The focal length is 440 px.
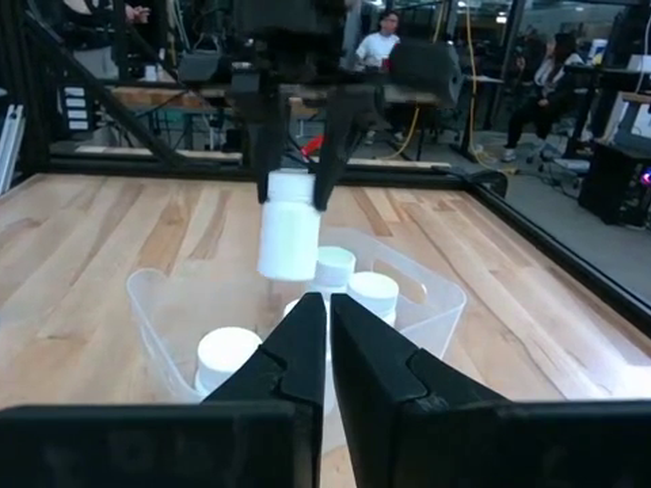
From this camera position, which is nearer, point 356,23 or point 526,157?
point 356,23

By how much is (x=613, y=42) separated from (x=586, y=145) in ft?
2.751

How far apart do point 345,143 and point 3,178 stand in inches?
23.36

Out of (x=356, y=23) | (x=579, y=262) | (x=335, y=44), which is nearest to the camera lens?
(x=335, y=44)

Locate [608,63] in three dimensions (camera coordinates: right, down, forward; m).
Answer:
(2.347, -1.509, 3.823)

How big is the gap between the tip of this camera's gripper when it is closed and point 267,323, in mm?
287

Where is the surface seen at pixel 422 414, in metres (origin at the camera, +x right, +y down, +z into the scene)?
(0.012, 0.021, 0.057)

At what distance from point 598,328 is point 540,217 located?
325.0 centimetres

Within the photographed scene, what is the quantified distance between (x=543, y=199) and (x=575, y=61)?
1.291m

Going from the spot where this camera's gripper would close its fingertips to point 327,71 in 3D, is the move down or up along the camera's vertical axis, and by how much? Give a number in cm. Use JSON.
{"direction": "up", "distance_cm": 12.9}

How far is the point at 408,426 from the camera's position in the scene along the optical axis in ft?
0.193

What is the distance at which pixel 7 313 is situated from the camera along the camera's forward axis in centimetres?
36.0

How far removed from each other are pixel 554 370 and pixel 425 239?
0.254 metres

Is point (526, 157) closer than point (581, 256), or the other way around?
point (581, 256)

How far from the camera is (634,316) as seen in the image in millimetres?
445

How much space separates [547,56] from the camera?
13.241 feet

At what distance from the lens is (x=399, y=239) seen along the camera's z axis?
0.585 metres

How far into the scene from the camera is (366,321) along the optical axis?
3.47 inches

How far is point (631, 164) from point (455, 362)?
3.536 meters

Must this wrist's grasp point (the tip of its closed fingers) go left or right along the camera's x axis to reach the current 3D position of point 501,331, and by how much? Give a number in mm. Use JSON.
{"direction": "right", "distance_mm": 156}

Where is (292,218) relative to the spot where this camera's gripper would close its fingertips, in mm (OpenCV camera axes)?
(-25, -34, 176)

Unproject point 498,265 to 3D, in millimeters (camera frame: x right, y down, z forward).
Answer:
(205, 25, 543)

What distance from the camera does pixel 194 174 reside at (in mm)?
731

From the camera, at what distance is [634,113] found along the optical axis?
361.2 centimetres

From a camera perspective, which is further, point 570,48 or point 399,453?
point 570,48

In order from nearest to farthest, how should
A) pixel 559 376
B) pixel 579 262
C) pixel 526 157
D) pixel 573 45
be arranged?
pixel 559 376
pixel 579 262
pixel 573 45
pixel 526 157

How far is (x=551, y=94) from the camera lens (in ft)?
13.312
